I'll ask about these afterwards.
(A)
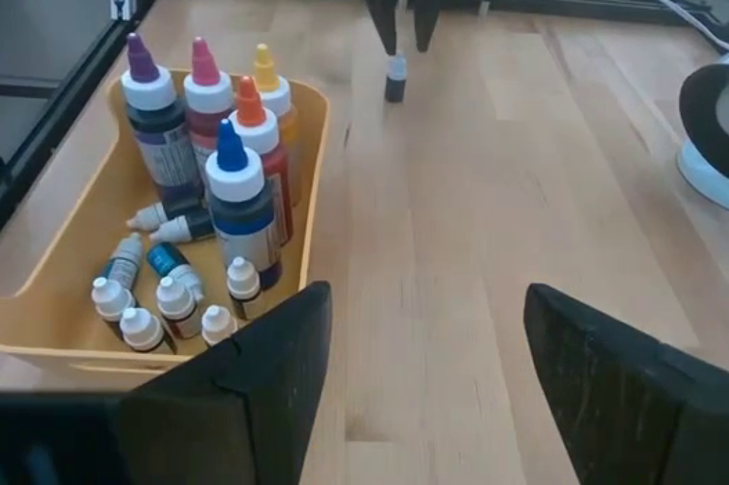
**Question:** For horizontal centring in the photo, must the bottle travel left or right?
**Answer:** Right

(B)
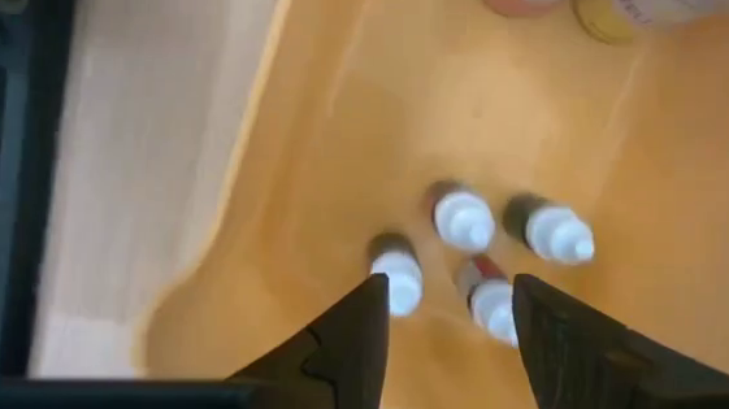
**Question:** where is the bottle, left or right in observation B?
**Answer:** Right

